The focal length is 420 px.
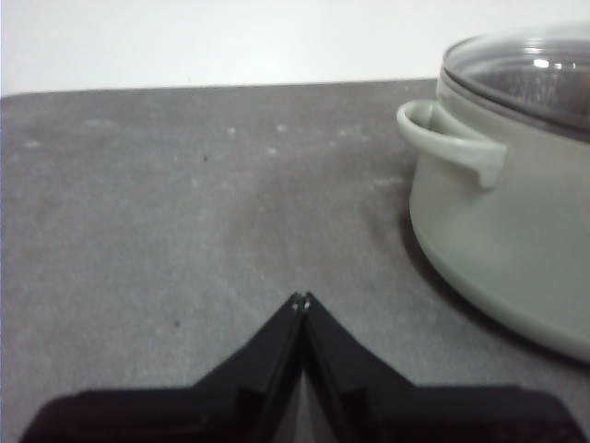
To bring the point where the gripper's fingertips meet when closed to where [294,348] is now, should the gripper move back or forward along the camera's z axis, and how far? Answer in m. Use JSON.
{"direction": "back", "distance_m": 0.024}

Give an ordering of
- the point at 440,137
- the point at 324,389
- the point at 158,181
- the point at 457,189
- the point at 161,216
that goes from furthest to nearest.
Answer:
1. the point at 158,181
2. the point at 161,216
3. the point at 457,189
4. the point at 440,137
5. the point at 324,389

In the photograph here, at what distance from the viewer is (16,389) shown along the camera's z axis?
0.761ft

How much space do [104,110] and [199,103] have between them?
136 mm

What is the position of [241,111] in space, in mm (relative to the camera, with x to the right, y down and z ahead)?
(-90, -163, 618)

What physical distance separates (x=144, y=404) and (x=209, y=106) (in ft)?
2.04

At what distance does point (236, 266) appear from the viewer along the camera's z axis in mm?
320

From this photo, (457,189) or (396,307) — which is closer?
(457,189)

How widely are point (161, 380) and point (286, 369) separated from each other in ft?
0.55

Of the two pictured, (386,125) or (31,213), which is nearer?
(31,213)

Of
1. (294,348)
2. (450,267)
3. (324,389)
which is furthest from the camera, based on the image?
(450,267)

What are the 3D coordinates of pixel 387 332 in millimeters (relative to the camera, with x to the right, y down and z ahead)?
(55, 71, 267)

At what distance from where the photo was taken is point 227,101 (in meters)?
0.65

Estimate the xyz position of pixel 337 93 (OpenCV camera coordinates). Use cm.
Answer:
(5.9, -21.0, 68.4)

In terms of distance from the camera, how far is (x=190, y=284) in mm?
303

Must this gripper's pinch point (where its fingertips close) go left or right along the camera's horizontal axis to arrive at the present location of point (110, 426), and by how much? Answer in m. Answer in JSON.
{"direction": "left", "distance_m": 0.024}

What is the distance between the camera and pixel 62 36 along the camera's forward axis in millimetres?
663

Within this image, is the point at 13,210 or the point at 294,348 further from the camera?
the point at 13,210

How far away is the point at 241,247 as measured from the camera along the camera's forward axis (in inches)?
13.36

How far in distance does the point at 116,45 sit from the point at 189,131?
258mm

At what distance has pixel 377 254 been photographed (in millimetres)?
333

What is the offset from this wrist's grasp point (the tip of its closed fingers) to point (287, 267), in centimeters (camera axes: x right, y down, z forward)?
(-1.1, 0.8, 18.7)

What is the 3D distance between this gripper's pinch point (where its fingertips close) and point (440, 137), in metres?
0.13

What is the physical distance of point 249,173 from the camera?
449 mm

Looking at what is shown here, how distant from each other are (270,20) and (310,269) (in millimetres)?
519

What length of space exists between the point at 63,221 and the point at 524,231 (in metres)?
0.36

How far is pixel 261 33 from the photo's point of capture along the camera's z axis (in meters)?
0.69
